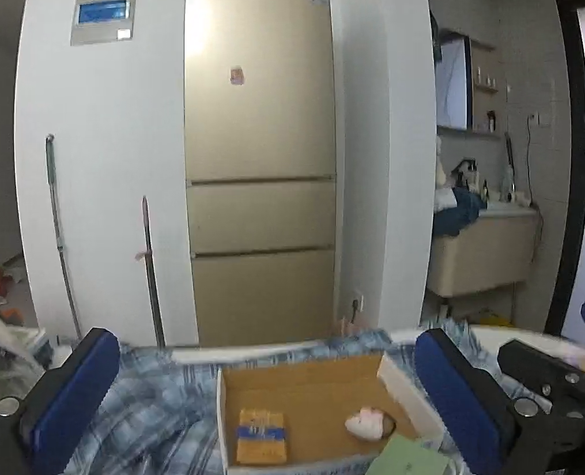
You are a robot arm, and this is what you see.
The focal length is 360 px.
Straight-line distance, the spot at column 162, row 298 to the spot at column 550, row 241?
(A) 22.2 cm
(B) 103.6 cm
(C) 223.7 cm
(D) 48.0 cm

C

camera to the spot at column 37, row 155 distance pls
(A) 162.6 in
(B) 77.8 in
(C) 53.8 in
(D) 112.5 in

C

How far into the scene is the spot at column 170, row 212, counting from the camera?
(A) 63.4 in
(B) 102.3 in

A

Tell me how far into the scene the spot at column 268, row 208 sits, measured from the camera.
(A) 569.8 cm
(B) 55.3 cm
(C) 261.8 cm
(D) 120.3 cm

D

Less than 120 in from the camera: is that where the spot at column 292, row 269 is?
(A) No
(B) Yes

B

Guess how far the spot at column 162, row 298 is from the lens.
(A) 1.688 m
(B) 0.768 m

A

